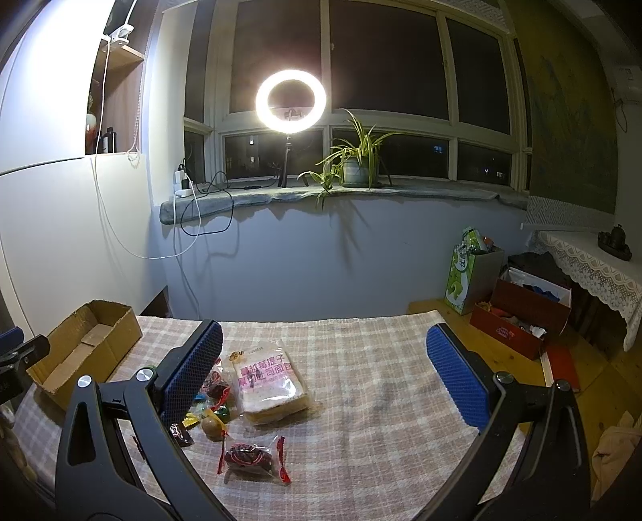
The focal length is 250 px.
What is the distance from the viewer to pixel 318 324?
1.462 ft

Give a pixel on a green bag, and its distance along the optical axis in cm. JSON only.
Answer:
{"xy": [468, 277], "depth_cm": 77.8}

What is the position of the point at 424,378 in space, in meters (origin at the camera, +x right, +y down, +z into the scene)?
(0.146, 0.181, 0.302)

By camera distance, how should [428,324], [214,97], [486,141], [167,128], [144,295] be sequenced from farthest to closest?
1. [486,141]
2. [214,97]
3. [167,128]
4. [144,295]
5. [428,324]

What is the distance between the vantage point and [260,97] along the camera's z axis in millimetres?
788

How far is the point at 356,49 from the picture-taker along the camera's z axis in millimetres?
1208

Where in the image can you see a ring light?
[291, 100]

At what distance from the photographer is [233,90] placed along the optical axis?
4.115 feet

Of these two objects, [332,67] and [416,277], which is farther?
[332,67]

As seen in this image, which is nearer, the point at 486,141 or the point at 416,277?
the point at 416,277

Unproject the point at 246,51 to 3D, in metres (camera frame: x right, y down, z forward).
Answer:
(-0.500, -1.327, 1.164)

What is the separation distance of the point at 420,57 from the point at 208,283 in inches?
75.48

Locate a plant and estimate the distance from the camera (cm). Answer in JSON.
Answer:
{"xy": [357, 164], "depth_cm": 75.9}

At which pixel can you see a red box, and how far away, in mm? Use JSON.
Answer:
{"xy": [522, 317], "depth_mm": 617}

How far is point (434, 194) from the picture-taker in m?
0.80

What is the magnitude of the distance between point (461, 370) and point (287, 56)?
1757 millimetres

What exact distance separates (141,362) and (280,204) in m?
0.61

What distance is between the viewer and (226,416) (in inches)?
9.74

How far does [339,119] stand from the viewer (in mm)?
1356

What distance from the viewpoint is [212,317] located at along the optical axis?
2.986ft

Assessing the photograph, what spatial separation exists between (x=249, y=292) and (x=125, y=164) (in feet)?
2.11
